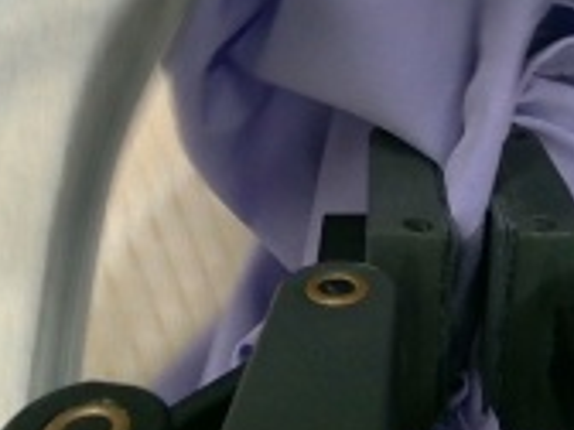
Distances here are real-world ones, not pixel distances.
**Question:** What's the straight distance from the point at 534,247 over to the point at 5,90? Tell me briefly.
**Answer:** About 6 in apart.

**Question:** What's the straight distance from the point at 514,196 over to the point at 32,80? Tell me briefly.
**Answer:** About 6 in apart.

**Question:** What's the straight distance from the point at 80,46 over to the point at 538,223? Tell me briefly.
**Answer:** About 6 in apart.

